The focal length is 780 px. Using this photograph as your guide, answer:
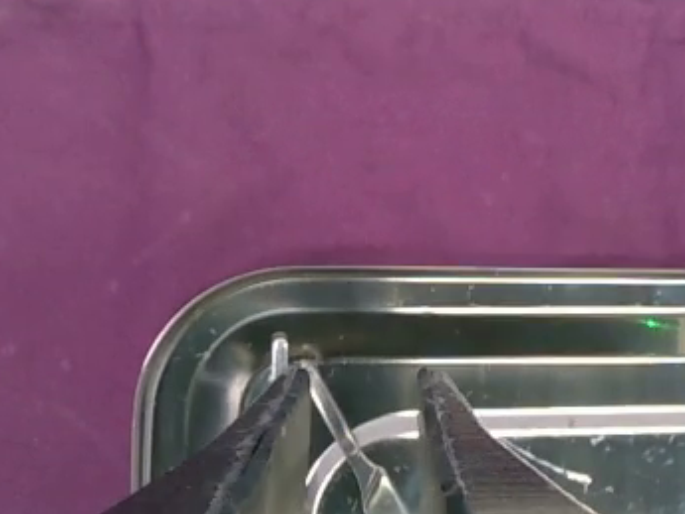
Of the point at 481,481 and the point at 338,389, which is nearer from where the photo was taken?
the point at 481,481

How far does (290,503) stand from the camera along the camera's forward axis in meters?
0.117

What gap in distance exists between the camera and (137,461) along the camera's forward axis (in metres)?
0.178

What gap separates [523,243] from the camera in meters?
0.187

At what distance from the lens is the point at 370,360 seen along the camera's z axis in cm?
18.5

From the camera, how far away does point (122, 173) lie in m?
0.186

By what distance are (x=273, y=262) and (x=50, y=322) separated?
53 mm

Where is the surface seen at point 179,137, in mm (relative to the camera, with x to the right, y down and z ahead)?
(-38, -28, 187)

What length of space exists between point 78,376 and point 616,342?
0.420ft

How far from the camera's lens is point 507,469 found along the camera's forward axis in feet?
0.301

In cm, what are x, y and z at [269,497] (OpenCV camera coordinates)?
(-0.9, 3.0, 9.8)

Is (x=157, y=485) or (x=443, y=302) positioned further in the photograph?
(x=443, y=302)

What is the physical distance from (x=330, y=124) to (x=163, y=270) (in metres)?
0.053

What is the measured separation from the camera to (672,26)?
0.192 m

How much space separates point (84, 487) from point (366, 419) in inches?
2.60

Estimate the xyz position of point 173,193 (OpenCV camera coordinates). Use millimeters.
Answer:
(-39, -15, 186)

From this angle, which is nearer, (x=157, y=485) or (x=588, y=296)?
(x=157, y=485)

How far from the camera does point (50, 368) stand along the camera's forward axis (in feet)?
0.601

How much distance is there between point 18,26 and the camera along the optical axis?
0.616 ft

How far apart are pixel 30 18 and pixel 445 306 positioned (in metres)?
0.119

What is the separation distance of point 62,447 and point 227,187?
7.0 cm
